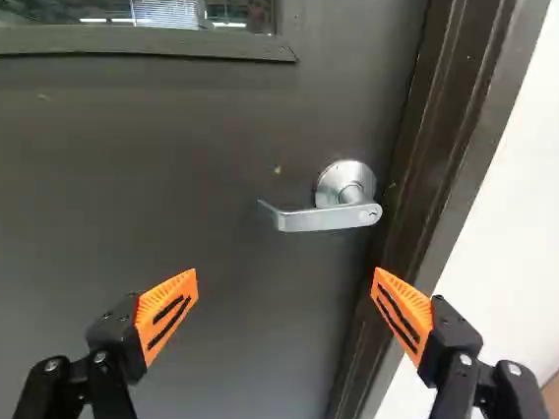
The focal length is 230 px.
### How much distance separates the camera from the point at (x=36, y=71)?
I'd estimate 214mm.

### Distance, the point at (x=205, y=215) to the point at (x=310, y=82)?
201mm

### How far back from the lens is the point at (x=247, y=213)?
It's 315mm away.

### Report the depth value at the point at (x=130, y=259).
312mm.

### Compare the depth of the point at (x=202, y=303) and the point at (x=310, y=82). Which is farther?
The point at (x=202, y=303), I'd say.

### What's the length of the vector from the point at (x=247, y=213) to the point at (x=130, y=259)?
I get 169mm.

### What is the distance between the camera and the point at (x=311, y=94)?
The point at (x=311, y=94) sits about 268mm away.

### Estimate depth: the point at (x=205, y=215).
Roughly 305mm.

